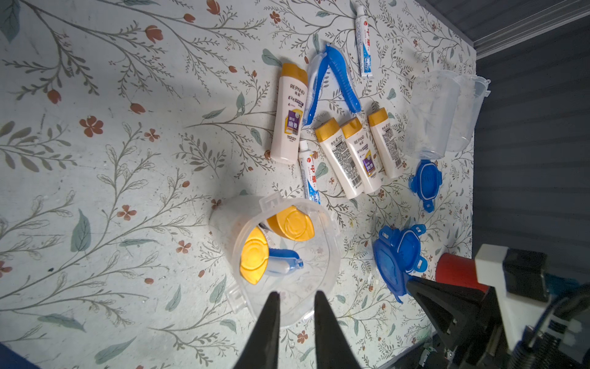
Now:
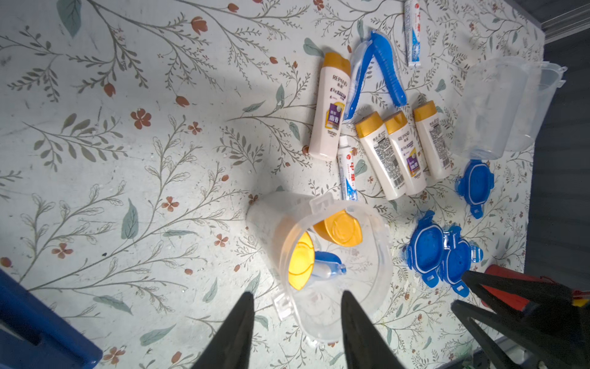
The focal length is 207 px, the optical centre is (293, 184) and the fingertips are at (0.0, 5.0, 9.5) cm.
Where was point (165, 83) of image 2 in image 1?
[118, 90]
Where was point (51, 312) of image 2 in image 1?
out of view
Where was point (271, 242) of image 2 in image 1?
[229, 243]
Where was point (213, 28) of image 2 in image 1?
[169, 37]
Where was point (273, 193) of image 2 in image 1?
[236, 197]
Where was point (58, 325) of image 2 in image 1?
out of view
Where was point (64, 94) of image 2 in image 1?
[0, 101]
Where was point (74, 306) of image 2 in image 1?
[15, 329]
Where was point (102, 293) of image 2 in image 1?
[49, 312]
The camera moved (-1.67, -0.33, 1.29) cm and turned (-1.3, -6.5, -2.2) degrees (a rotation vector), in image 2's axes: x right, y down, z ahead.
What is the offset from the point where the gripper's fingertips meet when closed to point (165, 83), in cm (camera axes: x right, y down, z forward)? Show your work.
Match in image 1: (118, 90)
Lens distortion: small
Corrected for the turn = (118, 90) rotated by (1.3, 6.5, 2.2) degrees = (157, 86)
Shift in x = 157 - 165 = -8 px, too small to triangulate
Estimated depth ≈ 19.8 cm
Right of the camera ≈ -12.3 cm
Down from the camera ≈ -9.1 cm
From the fingertips = (right, down, depth) - fingertips = (-12.3, -9.1, 19.8) - (0.0, 5.0, 9.5) = (-12.3, -14.1, 10.3) cm
Would the fingertips close on that exact spot? no
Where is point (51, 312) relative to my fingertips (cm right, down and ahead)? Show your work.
Match in image 1: out of view, so can't triangulate
Estimated depth ≈ 17.3 cm
Right of the camera ≈ -20.4 cm
Down from the camera ≈ 10.1 cm
From the fingertips = (right, down, depth) - fingertips = (-20.4, 10.1, 17.3) - (0.0, 5.0, 9.5) = (-20.4, 5.1, 7.8) cm
Would the fingertips close on that exact spot? no
